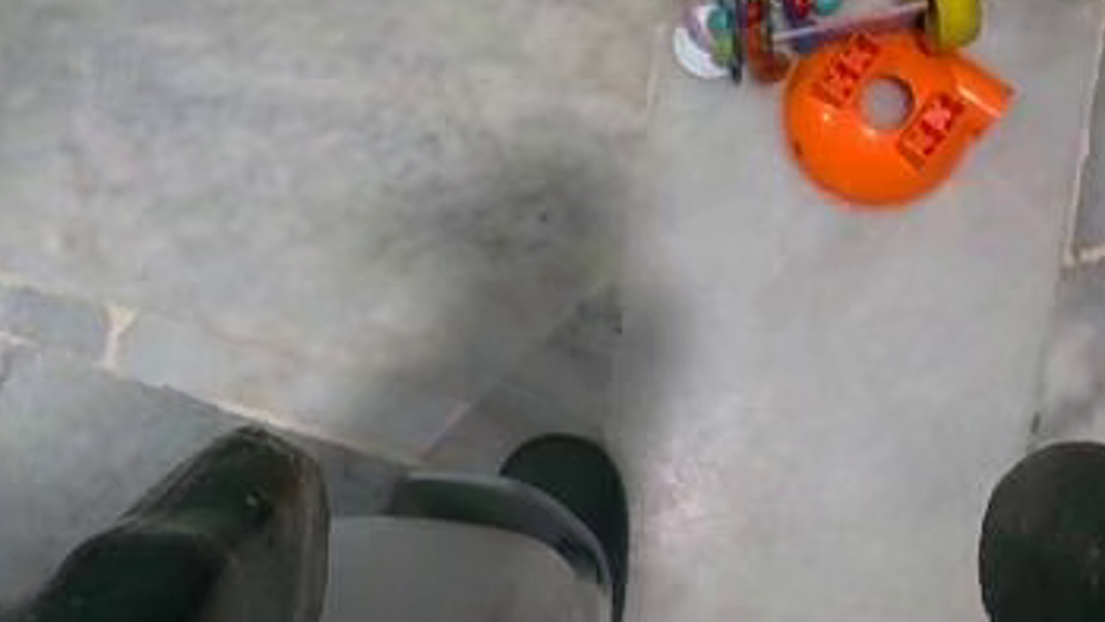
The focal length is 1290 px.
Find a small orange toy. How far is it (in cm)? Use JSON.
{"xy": [866, 162], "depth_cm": 62.0}
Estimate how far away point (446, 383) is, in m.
0.646
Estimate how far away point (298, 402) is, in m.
0.649
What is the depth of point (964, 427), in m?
0.636
